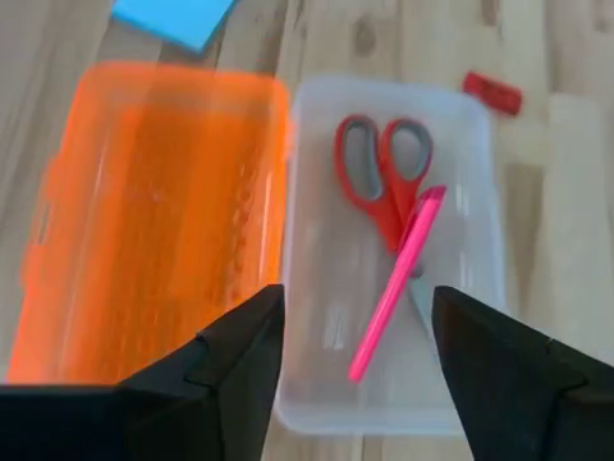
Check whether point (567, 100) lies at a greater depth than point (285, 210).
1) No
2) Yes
2
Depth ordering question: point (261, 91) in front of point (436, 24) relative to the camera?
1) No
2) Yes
2
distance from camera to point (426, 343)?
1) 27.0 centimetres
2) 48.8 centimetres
1
